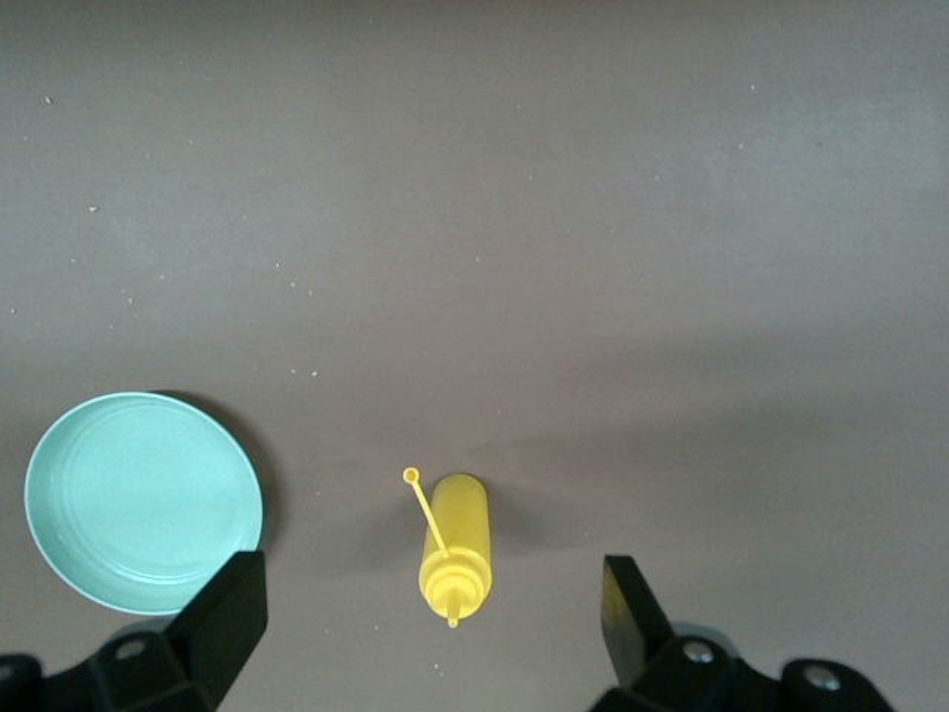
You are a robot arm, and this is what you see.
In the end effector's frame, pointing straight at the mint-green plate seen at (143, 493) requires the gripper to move down.
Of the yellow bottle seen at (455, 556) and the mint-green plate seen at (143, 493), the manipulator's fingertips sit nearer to the yellow bottle.
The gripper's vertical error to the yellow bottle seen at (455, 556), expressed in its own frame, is 91 mm down.
